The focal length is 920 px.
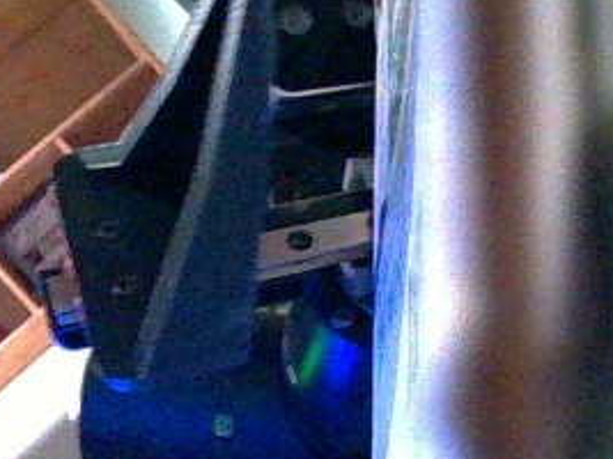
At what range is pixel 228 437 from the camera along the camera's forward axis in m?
0.277

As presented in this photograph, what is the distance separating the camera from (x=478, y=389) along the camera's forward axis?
0.077 metres

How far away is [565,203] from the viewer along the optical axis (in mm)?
79

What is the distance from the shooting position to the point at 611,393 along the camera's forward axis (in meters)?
0.070

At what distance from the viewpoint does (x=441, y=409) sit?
0.264 ft

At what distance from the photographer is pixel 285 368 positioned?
0.860ft

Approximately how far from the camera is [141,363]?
8.50 inches

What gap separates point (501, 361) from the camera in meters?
0.076

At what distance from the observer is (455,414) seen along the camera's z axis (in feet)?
0.257
